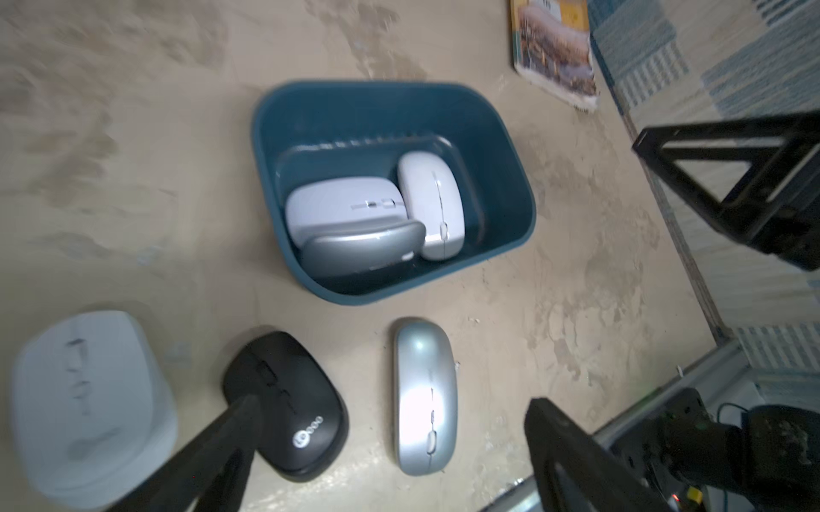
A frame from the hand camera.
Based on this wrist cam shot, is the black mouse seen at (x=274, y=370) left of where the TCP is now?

yes

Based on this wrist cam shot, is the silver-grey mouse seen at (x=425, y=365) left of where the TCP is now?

no

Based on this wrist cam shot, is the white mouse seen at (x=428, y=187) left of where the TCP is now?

no

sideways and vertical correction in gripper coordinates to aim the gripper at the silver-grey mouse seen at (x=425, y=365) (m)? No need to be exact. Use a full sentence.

The sideways and vertical offset from the gripper's axis to the silver-grey mouse seen at (x=425, y=365) is 0.02 m right and 0.10 m down.

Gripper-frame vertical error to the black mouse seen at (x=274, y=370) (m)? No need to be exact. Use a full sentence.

The gripper's vertical error to the black mouse seen at (x=274, y=370), expressed in its own frame, is 0.07 m down.

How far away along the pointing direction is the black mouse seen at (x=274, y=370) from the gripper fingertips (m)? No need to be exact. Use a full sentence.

The remaining forward travel before the fingers are even with the black mouse seen at (x=274, y=370) is 0.08 m.

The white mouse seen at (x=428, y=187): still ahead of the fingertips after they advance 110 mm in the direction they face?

yes

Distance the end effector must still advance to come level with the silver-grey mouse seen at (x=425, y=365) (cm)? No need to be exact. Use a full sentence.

The approach depth from the fingertips to the silver-grey mouse seen at (x=425, y=365) is about 11 cm.

